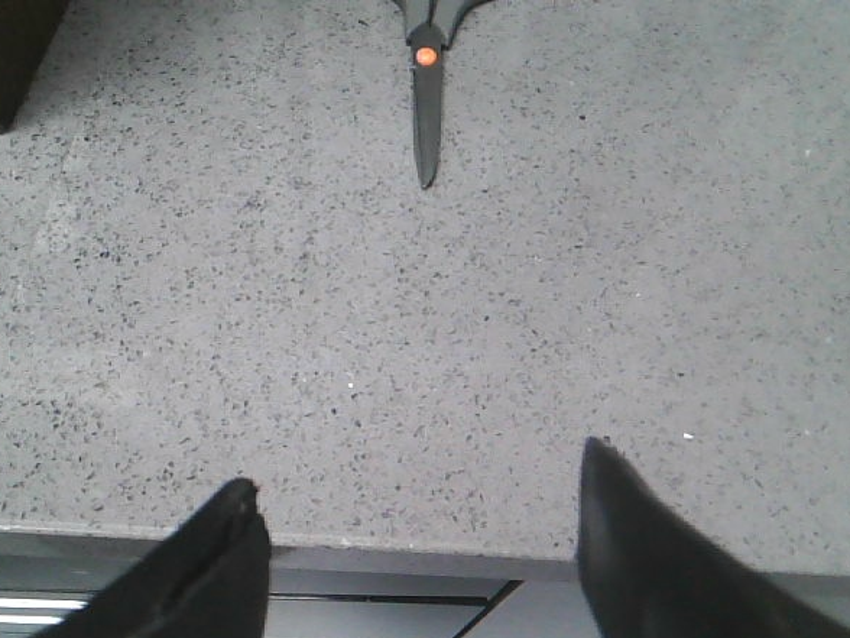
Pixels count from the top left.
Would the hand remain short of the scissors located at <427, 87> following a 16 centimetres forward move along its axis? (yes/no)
yes

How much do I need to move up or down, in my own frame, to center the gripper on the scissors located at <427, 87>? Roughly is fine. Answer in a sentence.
Moving 6 centimetres up aligns it.

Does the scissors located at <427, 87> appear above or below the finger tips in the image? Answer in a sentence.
In the image, the scissors located at <427, 87> is above the finger tips.

